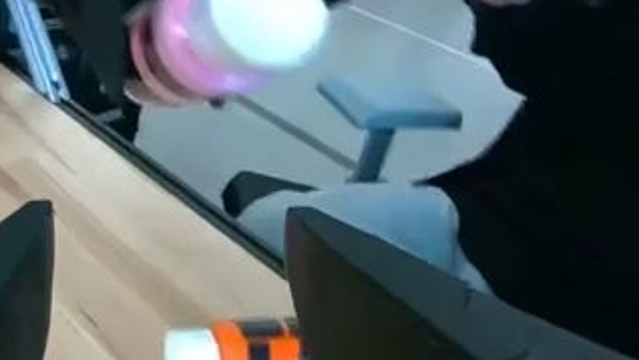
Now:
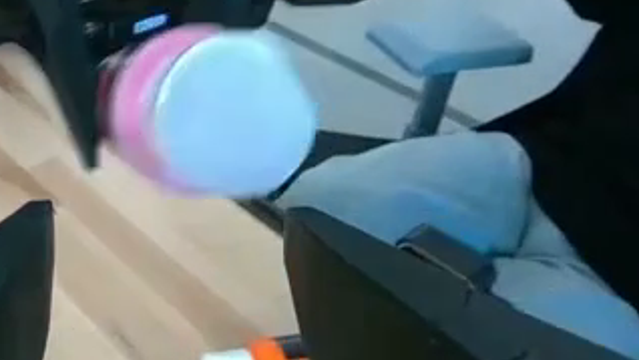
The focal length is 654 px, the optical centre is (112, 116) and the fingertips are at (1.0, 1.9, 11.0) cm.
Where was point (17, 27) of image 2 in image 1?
out of view
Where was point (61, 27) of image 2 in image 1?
out of view
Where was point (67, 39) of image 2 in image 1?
out of view
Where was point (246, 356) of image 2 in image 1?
[207, 336]
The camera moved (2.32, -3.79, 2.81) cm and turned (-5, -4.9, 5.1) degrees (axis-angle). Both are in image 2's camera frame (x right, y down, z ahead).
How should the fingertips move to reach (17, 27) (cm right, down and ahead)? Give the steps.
Match in image 1: out of view, so can't triangulate
Estimated depth ≈ 21.7 cm
Right of the camera = (x - centre x) * depth / focal length = (17 - 112) * 21.7 / 654 = -3.2 cm
Down from the camera = (y - centre y) * depth / focal length = (27 - 116) * 21.7 / 654 = -3.0 cm
From the fingertips = (right, down, depth) - fingertips = (-3.2, -3.0, 21.7) - (1.0, 1.9, 11.0) = (-4.2, -4.9, 10.7) cm
Is that point where the fingertips would close? no
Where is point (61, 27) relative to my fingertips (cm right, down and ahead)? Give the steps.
Match in image 1: out of view, so can't triangulate
Estimated depth ≈ 18.3 cm
Right of the camera = (x - centre x) * depth / focal length = (61 - 112) * 18.3 / 654 = -1.4 cm
Down from the camera = (y - centre y) * depth / focal length = (27 - 116) * 18.3 / 654 = -2.5 cm
From the fingertips = (right, down, depth) - fingertips = (-1.4, -2.5, 18.3) - (1.0, 1.9, 11.0) = (-2.4, -4.4, 7.3) cm
Is that point where the fingertips would close? no
